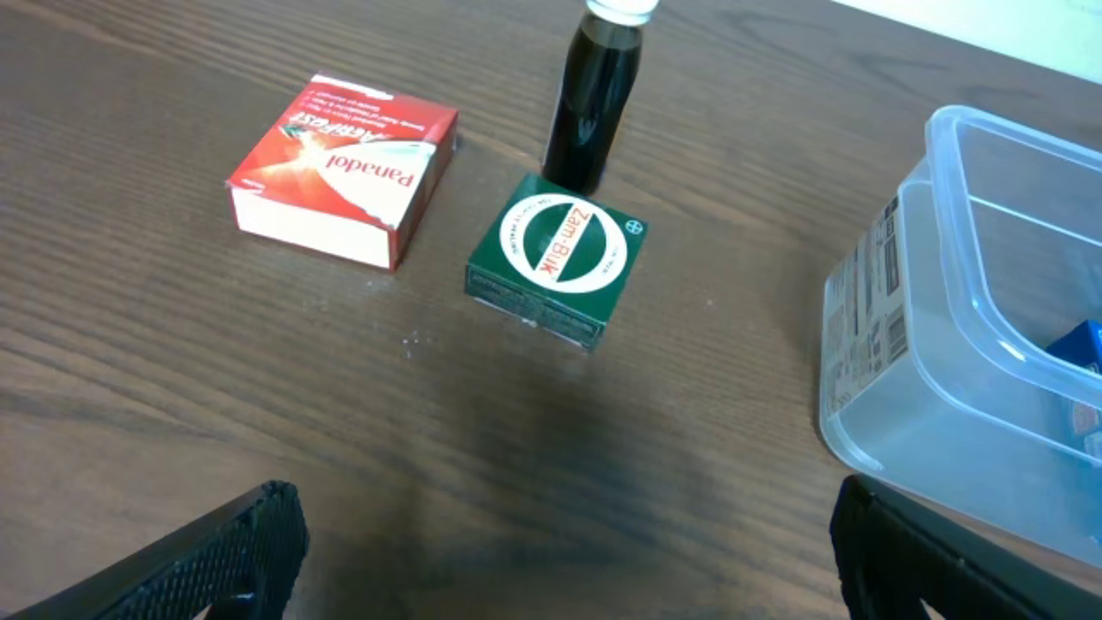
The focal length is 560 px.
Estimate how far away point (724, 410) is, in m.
0.238
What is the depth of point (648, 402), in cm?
23.4
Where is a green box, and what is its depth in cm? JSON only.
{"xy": [553, 259], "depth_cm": 23.6}
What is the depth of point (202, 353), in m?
0.209
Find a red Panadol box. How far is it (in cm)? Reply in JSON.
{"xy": [334, 179], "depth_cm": 23.4}
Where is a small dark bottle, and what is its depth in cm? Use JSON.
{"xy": [603, 61], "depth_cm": 23.7}
